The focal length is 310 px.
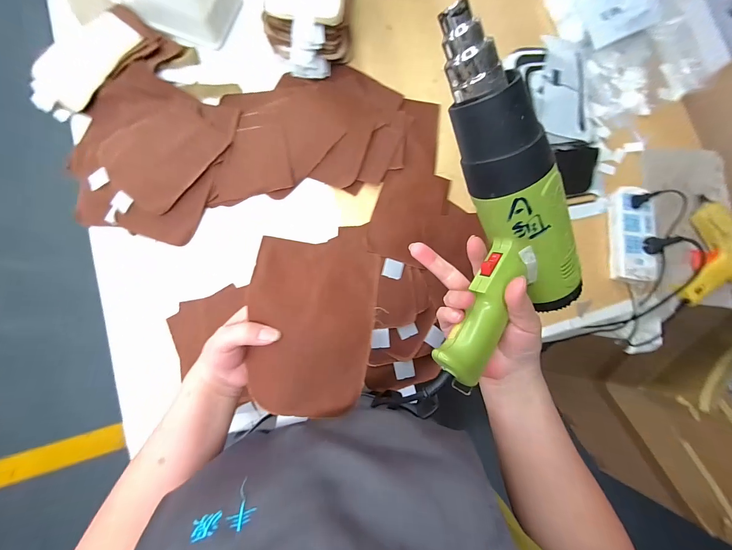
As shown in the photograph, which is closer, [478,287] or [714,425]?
[478,287]

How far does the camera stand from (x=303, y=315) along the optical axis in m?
0.307

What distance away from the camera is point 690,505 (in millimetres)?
1024

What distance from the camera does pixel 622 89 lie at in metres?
0.646

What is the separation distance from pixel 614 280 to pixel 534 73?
0.421m

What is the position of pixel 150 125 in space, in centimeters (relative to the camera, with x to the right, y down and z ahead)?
(-38.6, -26.7, 55.5)

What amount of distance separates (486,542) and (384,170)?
0.543 meters

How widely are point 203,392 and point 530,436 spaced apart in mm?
336

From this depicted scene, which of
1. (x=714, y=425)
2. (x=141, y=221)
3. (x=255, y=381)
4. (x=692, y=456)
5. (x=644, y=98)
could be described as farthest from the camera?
(x=692, y=456)

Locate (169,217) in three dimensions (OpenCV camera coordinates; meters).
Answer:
(-0.345, -0.101, 0.543)

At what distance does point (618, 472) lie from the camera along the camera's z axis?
4.309 feet

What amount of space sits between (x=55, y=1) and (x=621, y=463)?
2.178 metres

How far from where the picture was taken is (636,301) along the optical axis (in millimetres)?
605

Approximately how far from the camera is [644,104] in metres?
0.635

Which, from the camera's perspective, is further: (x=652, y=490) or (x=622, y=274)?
(x=652, y=490)

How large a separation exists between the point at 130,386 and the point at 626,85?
1.126 meters

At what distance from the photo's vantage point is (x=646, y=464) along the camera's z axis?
42.93 inches

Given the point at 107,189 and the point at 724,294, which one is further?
the point at 724,294

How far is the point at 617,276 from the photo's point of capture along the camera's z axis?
0.604m

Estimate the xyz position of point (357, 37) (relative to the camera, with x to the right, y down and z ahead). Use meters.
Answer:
(-0.018, -0.505, 0.661)

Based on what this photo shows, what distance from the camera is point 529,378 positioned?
30.2cm

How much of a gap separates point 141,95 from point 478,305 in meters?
0.688

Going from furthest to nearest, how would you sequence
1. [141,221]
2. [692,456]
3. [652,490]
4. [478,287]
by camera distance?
[652,490]
[692,456]
[141,221]
[478,287]
